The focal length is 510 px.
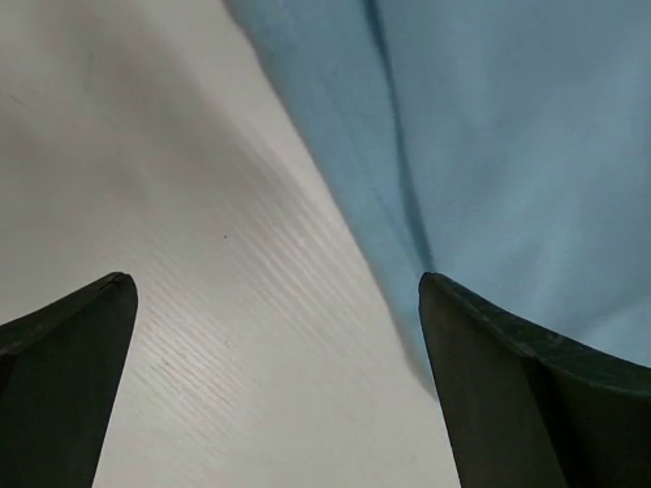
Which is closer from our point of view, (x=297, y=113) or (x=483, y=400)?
(x=483, y=400)

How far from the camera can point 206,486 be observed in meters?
0.235

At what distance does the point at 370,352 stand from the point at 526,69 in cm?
13.3

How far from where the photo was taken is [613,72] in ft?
0.689

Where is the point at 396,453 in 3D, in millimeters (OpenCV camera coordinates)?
(35, 105, 261)

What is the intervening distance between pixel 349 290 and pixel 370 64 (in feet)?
0.298

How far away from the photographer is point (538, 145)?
0.213 m

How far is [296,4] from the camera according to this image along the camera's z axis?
0.544 ft

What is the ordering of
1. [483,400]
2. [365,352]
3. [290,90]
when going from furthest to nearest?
1. [365,352]
2. [290,90]
3. [483,400]

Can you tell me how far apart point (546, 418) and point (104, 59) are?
155mm

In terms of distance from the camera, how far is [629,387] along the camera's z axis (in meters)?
0.068

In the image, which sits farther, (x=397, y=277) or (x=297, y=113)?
(x=397, y=277)

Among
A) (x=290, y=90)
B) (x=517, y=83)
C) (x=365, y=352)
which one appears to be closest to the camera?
(x=290, y=90)

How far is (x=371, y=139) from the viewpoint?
7.53 inches

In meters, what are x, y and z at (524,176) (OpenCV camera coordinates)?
(0.083, -0.029, 0.217)

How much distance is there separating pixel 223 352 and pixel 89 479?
0.096 m

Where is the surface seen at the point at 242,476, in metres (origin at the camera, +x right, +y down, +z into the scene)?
(-0.039, 0.109, 0.239)

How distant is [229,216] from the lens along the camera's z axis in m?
0.188

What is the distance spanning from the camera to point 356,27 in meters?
0.174

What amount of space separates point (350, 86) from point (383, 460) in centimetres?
18.3

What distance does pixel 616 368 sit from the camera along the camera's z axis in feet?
0.263

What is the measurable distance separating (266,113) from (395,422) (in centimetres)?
16.2

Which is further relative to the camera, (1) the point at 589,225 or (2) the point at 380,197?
(1) the point at 589,225
